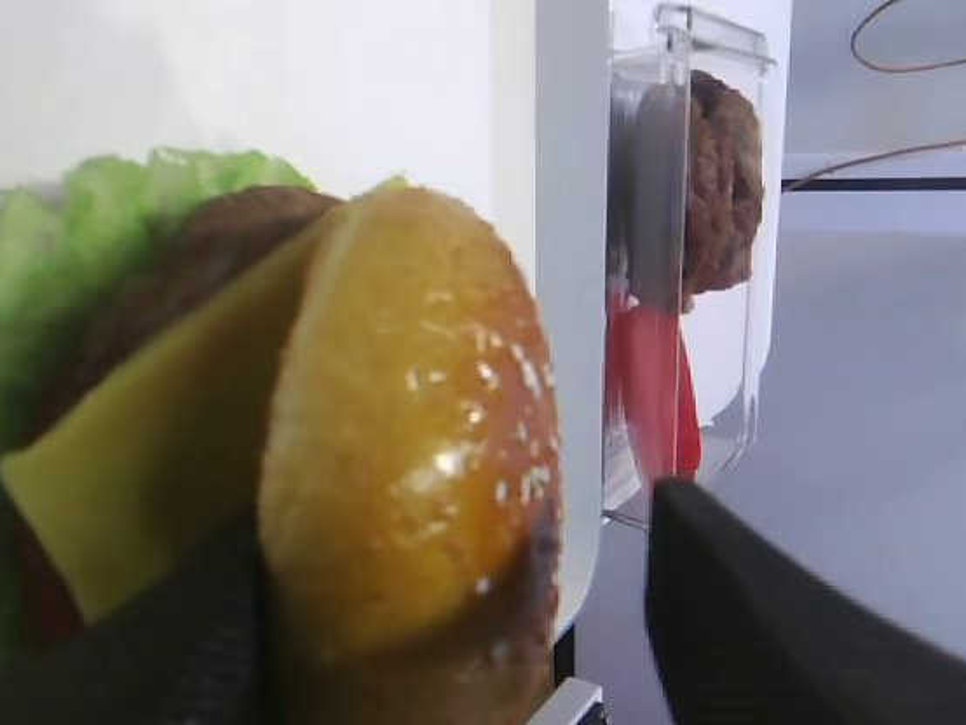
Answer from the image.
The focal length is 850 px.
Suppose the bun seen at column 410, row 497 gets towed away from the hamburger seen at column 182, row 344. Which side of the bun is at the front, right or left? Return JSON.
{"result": "right"}

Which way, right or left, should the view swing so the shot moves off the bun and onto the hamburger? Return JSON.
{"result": "left"}

